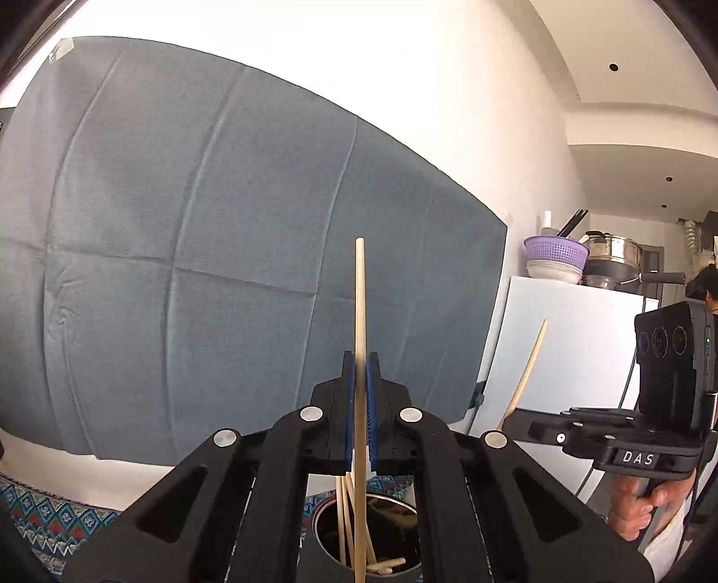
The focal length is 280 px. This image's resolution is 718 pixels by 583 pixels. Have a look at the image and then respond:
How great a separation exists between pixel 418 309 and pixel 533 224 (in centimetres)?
72.3

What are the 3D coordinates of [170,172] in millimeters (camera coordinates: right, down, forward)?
(-227, -146, 254)

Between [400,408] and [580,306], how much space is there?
2.644 ft

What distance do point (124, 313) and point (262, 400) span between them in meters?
0.23

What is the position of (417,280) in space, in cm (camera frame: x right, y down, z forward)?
(11.3, -2.4, 52.8)

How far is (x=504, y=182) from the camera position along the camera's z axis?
0.72 metres

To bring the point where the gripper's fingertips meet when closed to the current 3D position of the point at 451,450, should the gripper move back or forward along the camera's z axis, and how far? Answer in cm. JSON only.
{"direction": "back", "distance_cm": 6.9}

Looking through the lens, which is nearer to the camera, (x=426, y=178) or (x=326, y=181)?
(x=326, y=181)

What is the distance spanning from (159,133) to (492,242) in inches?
30.65

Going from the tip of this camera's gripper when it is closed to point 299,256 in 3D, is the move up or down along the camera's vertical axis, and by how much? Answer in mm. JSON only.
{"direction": "up", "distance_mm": 86}

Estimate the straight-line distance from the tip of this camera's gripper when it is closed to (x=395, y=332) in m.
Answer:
0.39

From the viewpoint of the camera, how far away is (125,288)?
241mm

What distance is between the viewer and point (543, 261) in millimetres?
701

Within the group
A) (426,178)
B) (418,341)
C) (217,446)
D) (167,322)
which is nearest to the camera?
(217,446)

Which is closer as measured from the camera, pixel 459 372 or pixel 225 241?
pixel 225 241

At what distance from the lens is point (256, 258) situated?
1.118 feet

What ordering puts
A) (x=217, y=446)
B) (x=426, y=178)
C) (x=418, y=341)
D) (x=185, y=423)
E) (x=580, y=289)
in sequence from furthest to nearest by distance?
(x=580, y=289) → (x=418, y=341) → (x=426, y=178) → (x=185, y=423) → (x=217, y=446)

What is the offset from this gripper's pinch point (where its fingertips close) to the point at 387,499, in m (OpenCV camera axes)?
(0.027, 0.156, 0.072)

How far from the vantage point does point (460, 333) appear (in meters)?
0.66

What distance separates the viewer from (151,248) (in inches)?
10.09

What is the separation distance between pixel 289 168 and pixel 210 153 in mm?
112

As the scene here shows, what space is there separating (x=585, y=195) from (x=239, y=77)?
2709mm

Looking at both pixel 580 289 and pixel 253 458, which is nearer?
pixel 253 458

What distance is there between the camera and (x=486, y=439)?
6.5 centimetres

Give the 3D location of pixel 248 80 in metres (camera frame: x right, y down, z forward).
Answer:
(-0.154, -0.299, 0.279)

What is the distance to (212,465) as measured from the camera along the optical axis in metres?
0.06

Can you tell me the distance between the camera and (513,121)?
2.421ft
